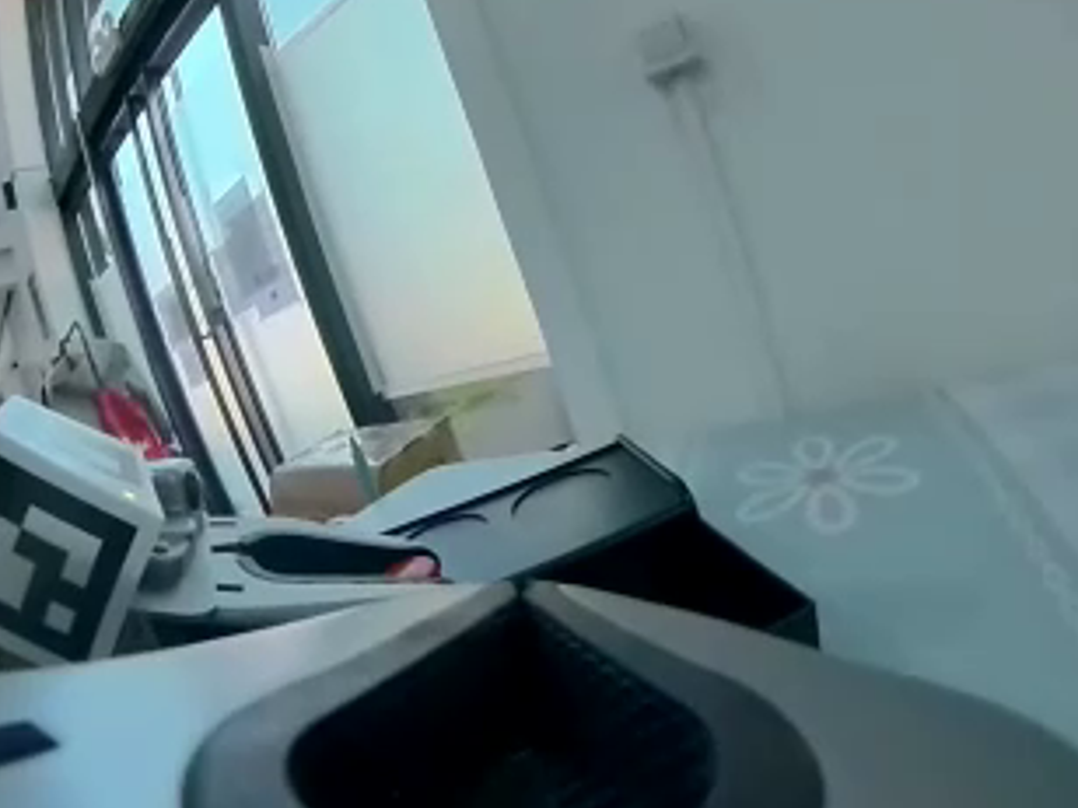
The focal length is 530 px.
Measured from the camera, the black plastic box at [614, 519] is 327 mm away.
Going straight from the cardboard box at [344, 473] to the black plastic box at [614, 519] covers 983 mm.
